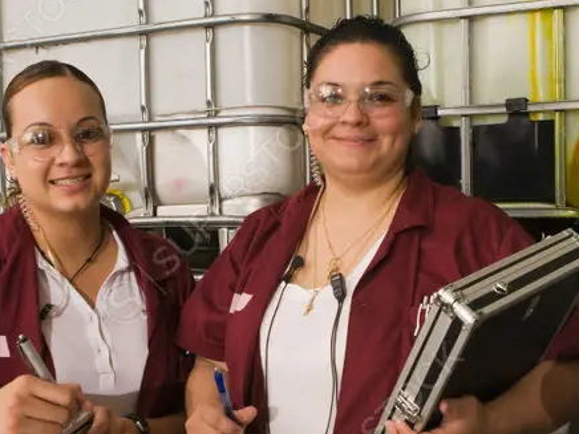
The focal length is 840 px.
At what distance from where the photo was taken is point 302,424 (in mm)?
1354

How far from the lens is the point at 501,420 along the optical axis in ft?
3.82

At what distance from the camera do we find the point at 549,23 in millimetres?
1609

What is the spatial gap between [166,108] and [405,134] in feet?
2.61

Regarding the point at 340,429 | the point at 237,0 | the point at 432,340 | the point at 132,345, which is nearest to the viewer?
the point at 432,340

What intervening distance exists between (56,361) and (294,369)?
431 mm

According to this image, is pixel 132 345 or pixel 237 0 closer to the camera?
pixel 132 345

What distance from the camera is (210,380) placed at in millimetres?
1455

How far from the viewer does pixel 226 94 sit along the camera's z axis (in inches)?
77.2

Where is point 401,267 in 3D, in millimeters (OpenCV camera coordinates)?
(181, 81, 1340)

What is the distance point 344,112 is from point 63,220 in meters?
0.56

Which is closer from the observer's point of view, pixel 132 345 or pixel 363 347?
pixel 363 347

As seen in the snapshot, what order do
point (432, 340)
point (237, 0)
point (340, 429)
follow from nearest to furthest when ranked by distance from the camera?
point (432, 340) → point (340, 429) → point (237, 0)

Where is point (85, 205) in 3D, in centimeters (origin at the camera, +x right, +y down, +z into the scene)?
(-35, -2, 149)

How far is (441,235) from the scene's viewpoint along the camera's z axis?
1342mm

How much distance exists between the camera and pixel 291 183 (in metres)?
1.98

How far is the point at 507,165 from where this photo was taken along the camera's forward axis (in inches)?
64.5

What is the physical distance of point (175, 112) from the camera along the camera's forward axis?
2015 mm

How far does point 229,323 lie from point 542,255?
1.98ft

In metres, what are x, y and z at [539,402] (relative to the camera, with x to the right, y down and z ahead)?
(0.37, 0.28, 1.22)

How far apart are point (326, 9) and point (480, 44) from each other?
54 centimetres

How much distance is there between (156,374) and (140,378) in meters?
0.03

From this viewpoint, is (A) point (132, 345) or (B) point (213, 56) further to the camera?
(B) point (213, 56)
